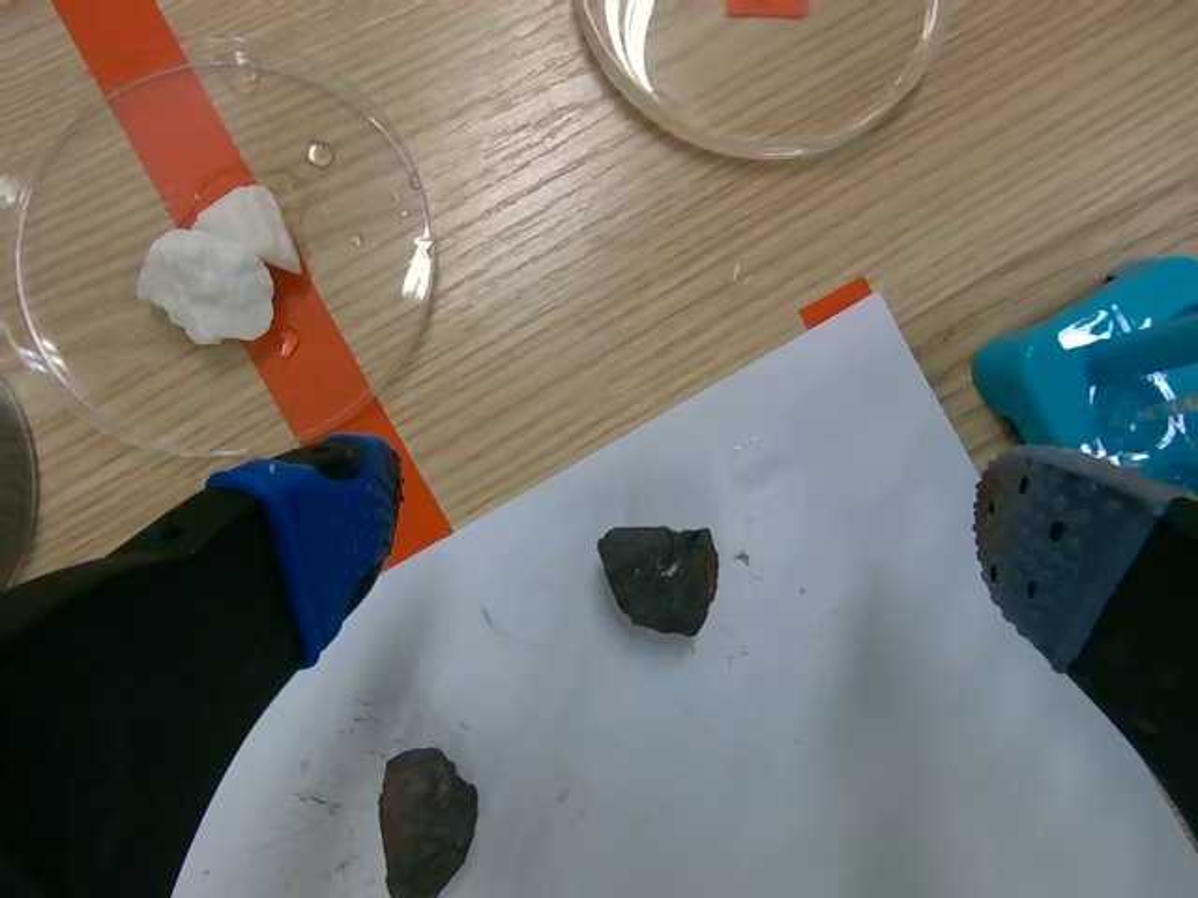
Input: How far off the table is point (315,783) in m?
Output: Its height is 0.000 m.
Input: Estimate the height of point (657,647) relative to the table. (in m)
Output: It's 0.000 m up.
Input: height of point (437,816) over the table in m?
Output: Its height is 0.017 m.
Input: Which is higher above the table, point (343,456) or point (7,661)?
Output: Point (7,661) is higher.
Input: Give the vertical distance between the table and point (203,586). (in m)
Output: Its height is 0.088 m.
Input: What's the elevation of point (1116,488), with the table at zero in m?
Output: It's 0.093 m up.
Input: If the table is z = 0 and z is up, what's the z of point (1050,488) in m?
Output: It's 0.082 m up.
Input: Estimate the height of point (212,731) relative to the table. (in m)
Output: It's 0.084 m up.
